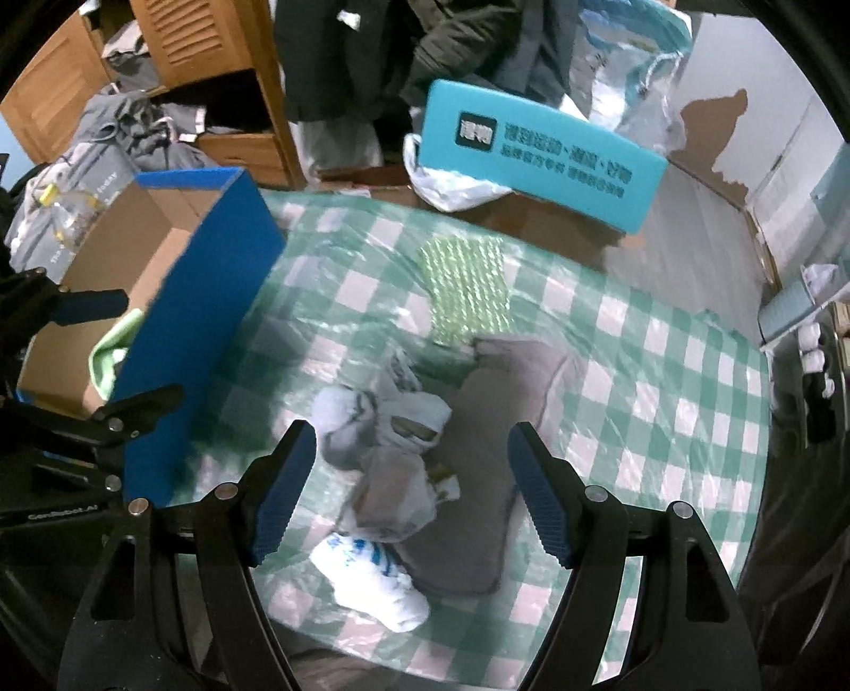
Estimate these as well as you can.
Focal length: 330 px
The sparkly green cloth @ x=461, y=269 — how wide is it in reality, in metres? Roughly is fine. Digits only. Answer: 0.07
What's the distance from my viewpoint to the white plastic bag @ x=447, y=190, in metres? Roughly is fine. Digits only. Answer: 0.43
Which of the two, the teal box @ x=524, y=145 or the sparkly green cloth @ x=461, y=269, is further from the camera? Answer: teal box
